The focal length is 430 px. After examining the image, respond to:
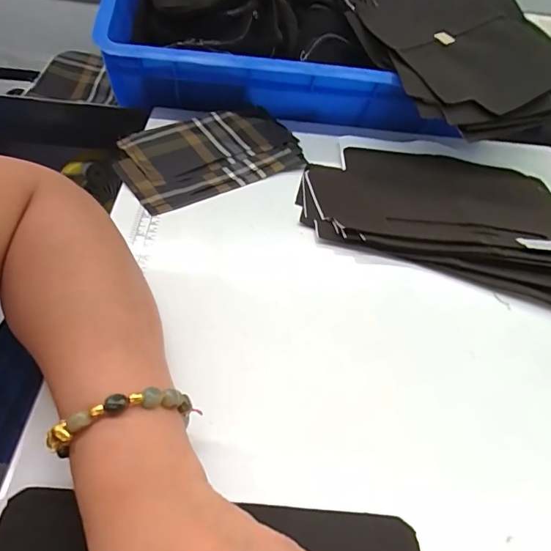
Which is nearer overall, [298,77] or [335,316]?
[335,316]

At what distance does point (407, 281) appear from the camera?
0.40 m

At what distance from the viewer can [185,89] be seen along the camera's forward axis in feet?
1.77

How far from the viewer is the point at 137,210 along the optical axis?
406 mm

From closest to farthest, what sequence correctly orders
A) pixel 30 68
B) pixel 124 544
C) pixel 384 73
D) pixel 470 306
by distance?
pixel 124 544
pixel 470 306
pixel 384 73
pixel 30 68

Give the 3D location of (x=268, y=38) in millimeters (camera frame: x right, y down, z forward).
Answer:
(-10, -323, 568)

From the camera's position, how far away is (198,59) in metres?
0.50

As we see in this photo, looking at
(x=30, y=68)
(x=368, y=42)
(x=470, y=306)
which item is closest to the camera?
(x=470, y=306)

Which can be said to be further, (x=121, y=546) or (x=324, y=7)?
(x=324, y=7)

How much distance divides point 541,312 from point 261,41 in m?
0.46

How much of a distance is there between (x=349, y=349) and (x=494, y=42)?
423 millimetres

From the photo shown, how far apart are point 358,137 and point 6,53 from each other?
1.970 ft

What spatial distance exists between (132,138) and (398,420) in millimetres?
389

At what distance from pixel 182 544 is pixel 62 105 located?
55.4 cm

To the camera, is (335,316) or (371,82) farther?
(371,82)

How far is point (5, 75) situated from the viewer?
0.67 meters

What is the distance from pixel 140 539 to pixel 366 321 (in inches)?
10.40

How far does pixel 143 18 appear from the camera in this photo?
0.57m

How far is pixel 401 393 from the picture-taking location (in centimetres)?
37.9

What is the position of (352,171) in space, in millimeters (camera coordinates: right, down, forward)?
(86, -120, 494)

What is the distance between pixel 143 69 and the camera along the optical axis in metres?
0.51

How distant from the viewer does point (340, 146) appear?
535 mm

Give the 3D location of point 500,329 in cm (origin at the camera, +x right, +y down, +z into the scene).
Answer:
(18.7, 4.4, 37.9)
